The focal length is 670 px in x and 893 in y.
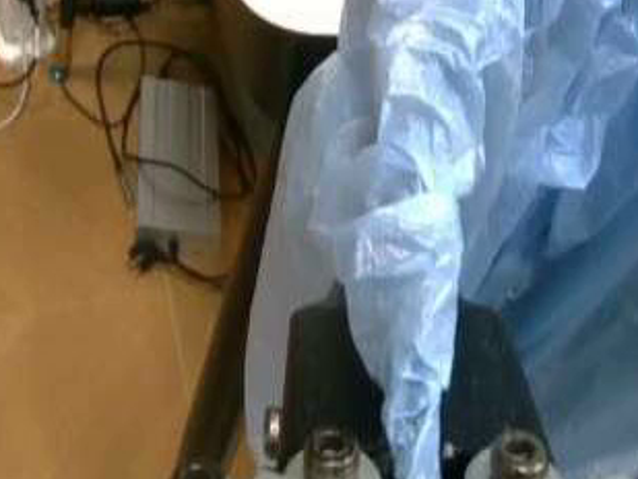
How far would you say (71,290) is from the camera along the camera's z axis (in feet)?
3.351

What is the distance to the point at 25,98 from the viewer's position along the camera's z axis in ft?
3.803

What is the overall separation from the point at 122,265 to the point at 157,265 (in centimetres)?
5.5

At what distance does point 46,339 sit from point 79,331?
0.152ft

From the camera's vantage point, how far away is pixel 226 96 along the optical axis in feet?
4.177

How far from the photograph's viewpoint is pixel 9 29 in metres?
1.158

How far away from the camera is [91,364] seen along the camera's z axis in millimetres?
974

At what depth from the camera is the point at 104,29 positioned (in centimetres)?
128.4

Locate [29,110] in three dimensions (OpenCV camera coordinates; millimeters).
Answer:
(-486, -163, 1150)

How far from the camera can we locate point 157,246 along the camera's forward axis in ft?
3.565

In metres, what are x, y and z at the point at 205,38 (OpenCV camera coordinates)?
(-0.223, -0.300, 1.360)

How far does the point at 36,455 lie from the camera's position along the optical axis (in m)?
0.893

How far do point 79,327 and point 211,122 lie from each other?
0.364 m

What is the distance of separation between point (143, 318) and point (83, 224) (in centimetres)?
15.9

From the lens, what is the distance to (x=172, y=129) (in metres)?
1.160

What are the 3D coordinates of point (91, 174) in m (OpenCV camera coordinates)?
(-0.376, -0.080, 1.129)
